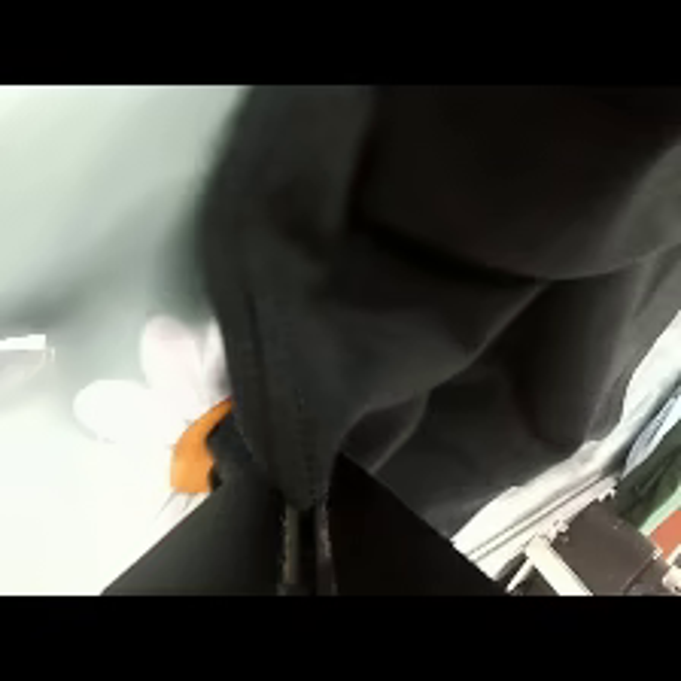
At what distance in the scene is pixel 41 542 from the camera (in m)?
0.183

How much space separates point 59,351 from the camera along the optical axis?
15.2 cm

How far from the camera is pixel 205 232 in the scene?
0.524 ft

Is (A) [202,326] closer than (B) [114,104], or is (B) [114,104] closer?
(B) [114,104]

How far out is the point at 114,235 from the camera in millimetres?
144

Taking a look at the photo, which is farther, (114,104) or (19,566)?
(19,566)

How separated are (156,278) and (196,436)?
59 millimetres

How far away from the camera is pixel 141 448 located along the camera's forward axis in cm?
19.0

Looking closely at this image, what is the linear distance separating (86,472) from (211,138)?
8.8cm

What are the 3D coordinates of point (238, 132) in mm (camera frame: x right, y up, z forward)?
(-16, 45, 149)

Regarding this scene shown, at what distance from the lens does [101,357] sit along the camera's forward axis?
0.162m

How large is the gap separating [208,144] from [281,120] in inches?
0.69

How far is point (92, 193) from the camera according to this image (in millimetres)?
135

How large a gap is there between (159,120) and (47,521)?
0.339 ft

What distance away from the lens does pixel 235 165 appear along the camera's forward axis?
0.154 meters

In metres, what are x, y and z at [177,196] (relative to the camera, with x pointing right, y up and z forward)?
(-0.029, 0.032, 0.150)

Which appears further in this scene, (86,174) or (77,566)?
(77,566)

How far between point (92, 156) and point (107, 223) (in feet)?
0.049

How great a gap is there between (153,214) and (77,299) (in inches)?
0.91

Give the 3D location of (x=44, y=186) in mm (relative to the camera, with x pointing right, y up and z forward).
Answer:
(-48, 29, 127)

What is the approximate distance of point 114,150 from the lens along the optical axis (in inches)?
5.22
